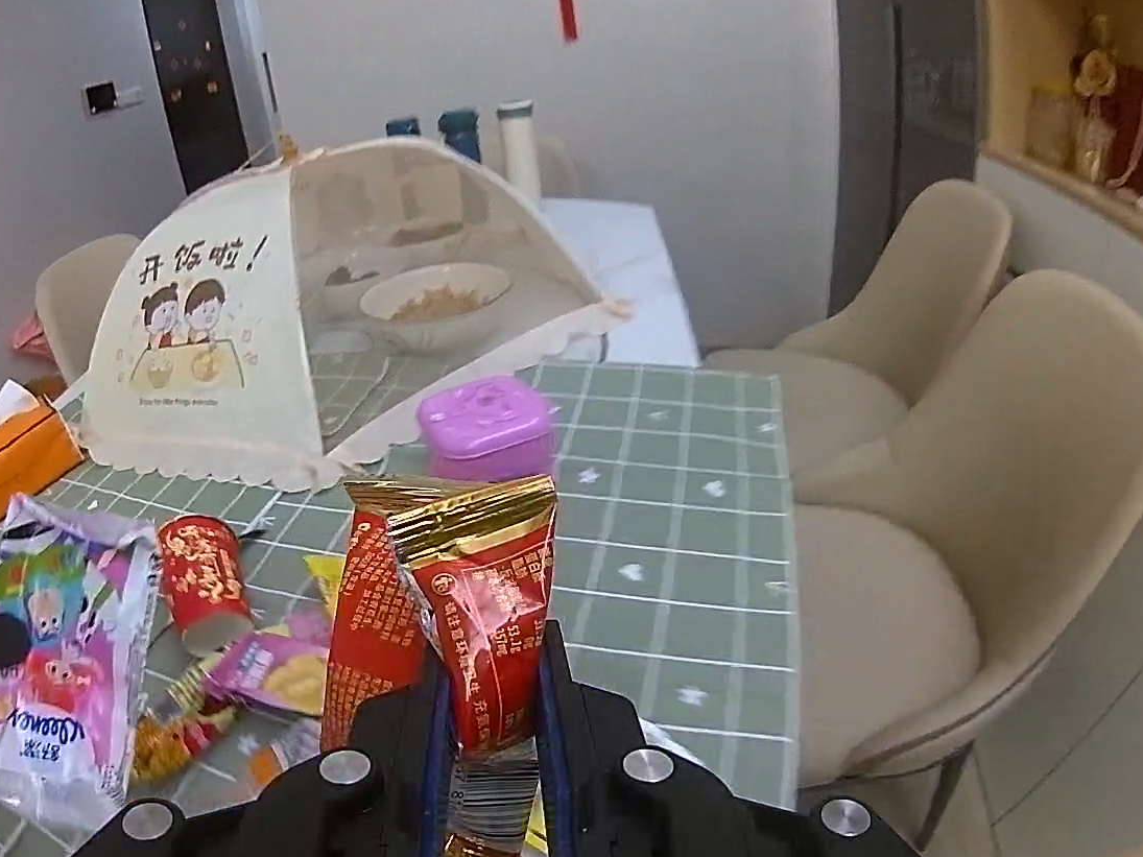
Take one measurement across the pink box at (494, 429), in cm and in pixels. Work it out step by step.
Actual size ≈ 8.3 cm
Edge pixels: (425, 441), (551, 420)
Size in the image = √((551 − 425)² + (441 − 420)²) = 128 px
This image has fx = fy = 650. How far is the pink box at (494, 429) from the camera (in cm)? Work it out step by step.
Depth = focal length × actual size / size in the image = 650 × 8.3 / 128 = 42.1 cm
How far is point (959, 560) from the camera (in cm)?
74.1
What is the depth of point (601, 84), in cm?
164.9
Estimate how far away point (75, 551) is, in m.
0.191
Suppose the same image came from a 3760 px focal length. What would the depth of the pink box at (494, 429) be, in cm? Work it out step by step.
Depth = focal length × actual size / size in the image = 3760 × 8.3 / 128 = 243.8 cm
